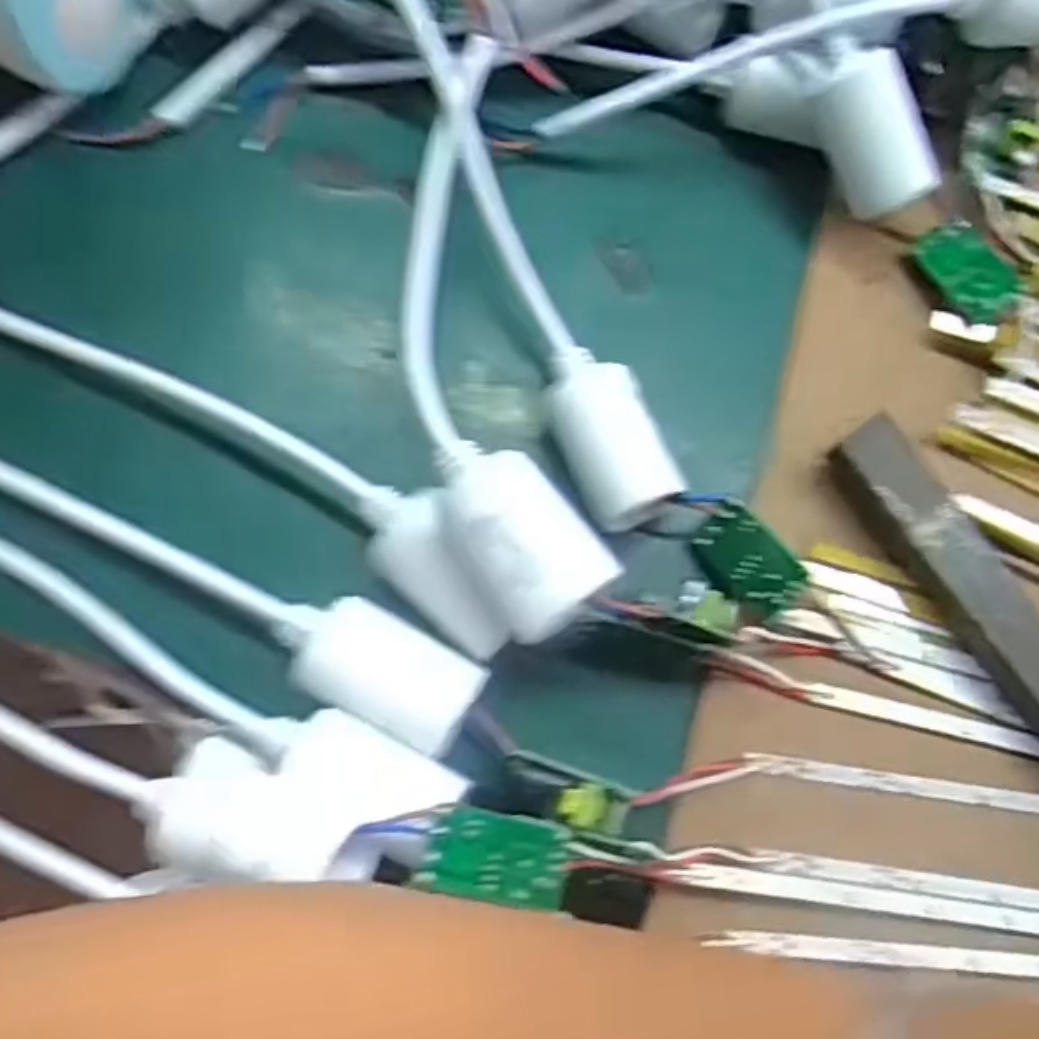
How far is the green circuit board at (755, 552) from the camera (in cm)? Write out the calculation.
Endpoints: (708, 511), (798, 601)
Real span ≈ 3.8 cm
Span in the image = √((798 - 708)² + (601 - 511)²) = 127 px
Focal length ≈ 980 px
Distance from the camera = focal length · real span / span in the image = 980 · 3.8 / 127 = 29.3 cm
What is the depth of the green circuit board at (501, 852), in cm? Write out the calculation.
Endpoints: (425, 845), (569, 871)
Real span ≈ 3.7 cm
Span in the image = √((569 - 425)² + (871 - 845)²) = 146 px
Distance from the camera = focal length · real span / span in the image = 980 · 3.7 / 146 = 24.8 cm
